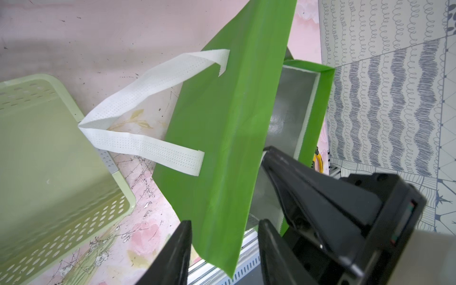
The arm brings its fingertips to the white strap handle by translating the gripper 1.6 inches to the left, 0.2 inches up and 2.5 inches forward.
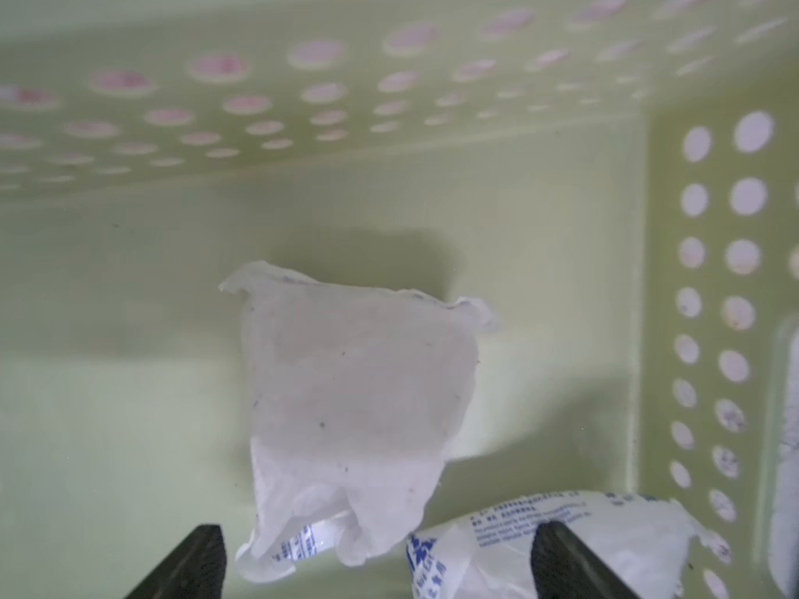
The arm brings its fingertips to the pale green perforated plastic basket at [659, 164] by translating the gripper 3.7 inches to the right, 2.9 inches up and 3.0 inches forward.
